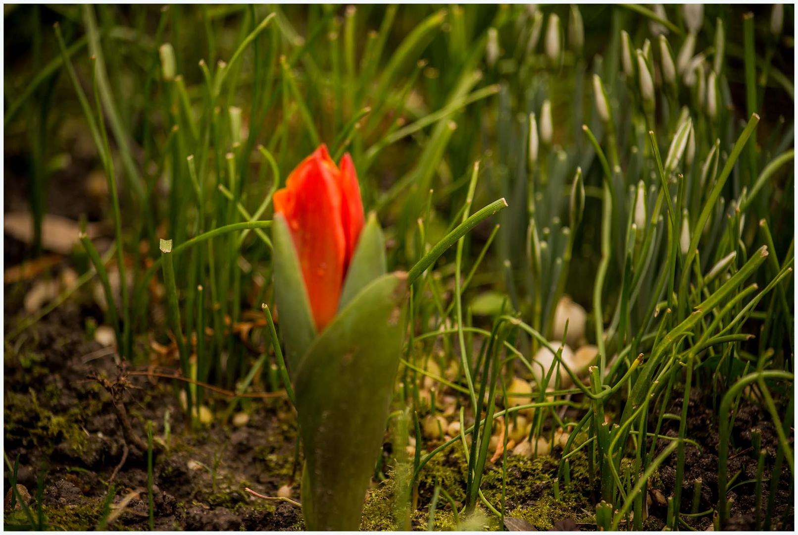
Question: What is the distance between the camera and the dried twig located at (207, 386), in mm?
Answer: 347 millimetres

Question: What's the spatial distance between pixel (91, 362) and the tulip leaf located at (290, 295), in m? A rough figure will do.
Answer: 0.15 metres

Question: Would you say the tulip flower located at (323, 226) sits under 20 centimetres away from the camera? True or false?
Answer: false

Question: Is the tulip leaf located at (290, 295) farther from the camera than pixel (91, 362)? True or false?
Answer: false

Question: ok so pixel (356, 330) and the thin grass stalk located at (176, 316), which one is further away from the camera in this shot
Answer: the thin grass stalk located at (176, 316)

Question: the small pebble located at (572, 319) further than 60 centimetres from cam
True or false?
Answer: false

